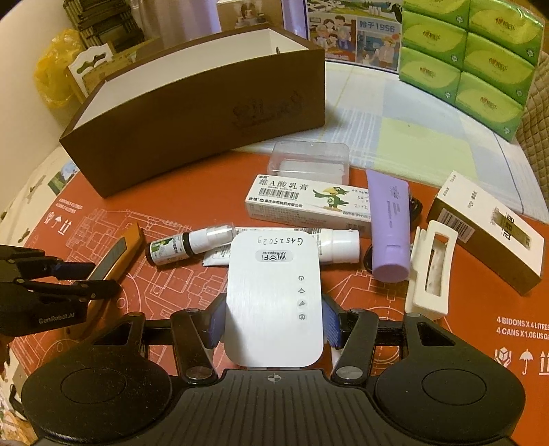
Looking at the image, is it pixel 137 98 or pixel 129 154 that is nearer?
pixel 137 98

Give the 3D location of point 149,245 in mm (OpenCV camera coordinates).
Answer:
(-118, 9, 220)

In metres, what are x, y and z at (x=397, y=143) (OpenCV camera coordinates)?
(0.163, -0.125, 0.300)

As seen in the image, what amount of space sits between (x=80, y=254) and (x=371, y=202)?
13.18 inches

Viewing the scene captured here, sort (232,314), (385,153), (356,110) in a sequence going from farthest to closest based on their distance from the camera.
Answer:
(356,110)
(385,153)
(232,314)

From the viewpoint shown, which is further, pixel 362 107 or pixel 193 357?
pixel 362 107

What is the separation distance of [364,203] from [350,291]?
0.08m

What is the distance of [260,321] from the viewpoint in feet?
0.41

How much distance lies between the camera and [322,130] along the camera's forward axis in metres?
0.33

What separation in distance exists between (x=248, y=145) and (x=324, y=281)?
209mm

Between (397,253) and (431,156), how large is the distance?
0.677ft

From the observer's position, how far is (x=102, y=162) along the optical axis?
0.864 ft

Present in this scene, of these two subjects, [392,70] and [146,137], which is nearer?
[146,137]

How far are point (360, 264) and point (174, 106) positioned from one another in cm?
25.4

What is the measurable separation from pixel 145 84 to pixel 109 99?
0.08m

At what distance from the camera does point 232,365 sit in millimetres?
162

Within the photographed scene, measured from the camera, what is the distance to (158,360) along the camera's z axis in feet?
0.58

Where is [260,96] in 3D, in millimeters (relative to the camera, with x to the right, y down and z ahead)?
(-17, -165, 269)

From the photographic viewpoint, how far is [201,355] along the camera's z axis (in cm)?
6.5

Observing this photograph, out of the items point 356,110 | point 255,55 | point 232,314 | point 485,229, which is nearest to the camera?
point 232,314

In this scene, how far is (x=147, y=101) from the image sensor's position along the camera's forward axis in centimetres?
22.7

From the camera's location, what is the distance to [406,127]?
319 mm

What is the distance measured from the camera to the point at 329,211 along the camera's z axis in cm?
21.9
